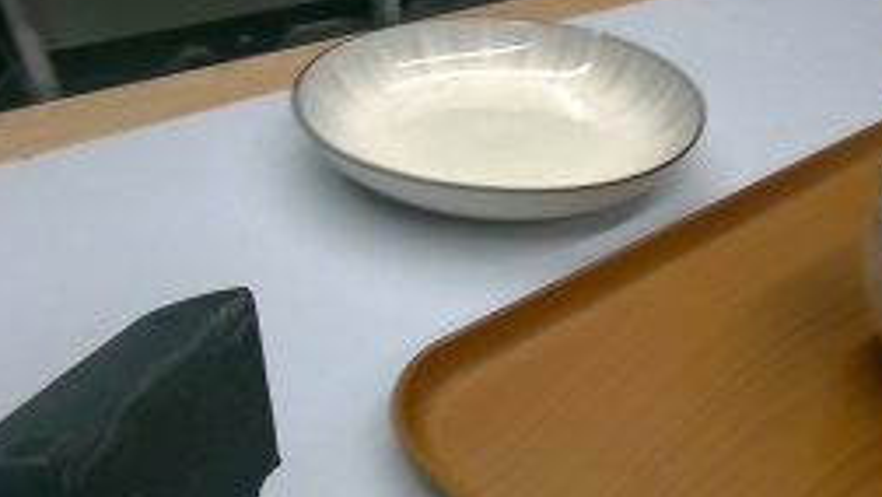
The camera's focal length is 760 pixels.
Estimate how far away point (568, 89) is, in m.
0.397
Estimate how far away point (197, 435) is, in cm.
7.4
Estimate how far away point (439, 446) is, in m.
0.221
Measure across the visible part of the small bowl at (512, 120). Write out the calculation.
Real size ≈ 17.4 cm
Edges: (302, 119), (701, 119)
Apparent size = 701 - 302 = 399 px
